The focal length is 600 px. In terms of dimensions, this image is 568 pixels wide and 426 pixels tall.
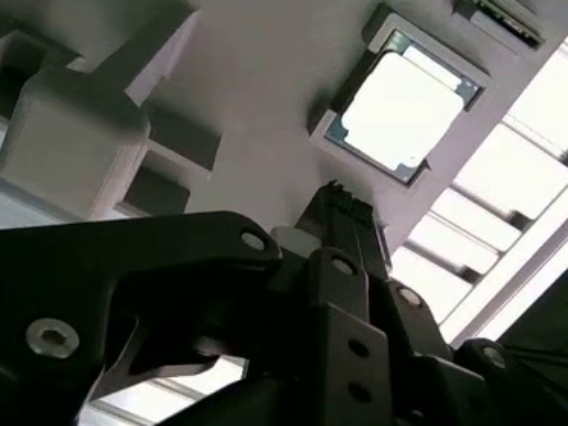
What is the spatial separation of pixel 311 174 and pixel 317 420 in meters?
0.226

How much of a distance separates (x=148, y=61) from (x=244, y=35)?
0.091 metres

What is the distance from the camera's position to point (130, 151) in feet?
0.479

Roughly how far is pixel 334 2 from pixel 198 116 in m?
0.078

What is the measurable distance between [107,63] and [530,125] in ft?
0.678

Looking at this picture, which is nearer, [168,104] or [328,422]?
[328,422]

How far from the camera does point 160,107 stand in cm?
28.1

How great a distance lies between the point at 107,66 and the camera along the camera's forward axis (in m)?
0.164

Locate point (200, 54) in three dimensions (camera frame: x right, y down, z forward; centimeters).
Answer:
(-3.6, -6.9, 26.9)

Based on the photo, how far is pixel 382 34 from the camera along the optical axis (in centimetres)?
25.6

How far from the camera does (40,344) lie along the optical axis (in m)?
0.073

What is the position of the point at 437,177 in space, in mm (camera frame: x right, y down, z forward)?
(75, -17, 297)

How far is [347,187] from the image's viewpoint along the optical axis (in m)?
0.300

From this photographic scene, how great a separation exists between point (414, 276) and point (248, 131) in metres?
0.123

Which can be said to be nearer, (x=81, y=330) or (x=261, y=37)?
(x=81, y=330)

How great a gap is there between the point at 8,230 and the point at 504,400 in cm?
8.6

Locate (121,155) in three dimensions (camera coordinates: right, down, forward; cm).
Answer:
(-3.9, -1.3, 14.5)

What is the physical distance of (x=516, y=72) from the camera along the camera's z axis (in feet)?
0.895

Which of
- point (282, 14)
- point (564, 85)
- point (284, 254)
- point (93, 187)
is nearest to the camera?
point (284, 254)

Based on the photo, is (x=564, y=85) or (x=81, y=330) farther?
(x=564, y=85)

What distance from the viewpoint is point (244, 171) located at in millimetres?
295

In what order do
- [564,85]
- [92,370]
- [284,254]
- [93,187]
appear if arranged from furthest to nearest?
[564,85] → [93,187] → [284,254] → [92,370]

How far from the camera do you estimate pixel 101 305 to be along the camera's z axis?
0.084 m
